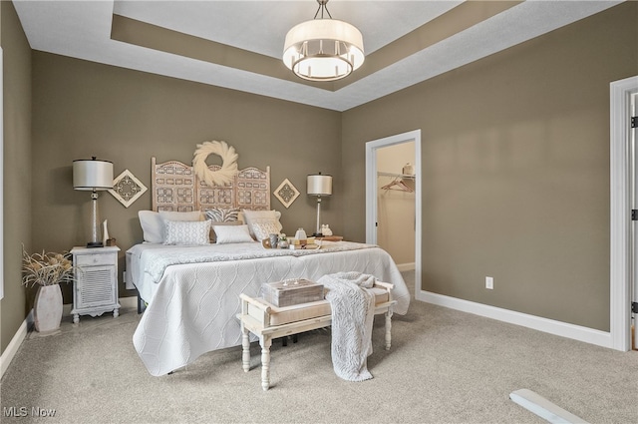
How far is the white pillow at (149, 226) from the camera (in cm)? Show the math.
Edges: (148, 210), (156, 243)
Actual span ≈ 37.4 cm
Span in the image = √((156 − 148)² + (243 − 210)²) = 34 px
Focal length ≈ 360 px
Depth = focal length × actual span ÷ span in the image = 360 × 37.4 ÷ 34 = 396.0 cm
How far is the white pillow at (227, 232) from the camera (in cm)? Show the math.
Edges: (213, 232), (248, 232)
Actual span ≈ 40.5 cm
Span in the image = 248 − 213 = 35 px
Depth = focal length × actual span ÷ span in the image = 360 × 40.5 ÷ 35 = 416.6 cm
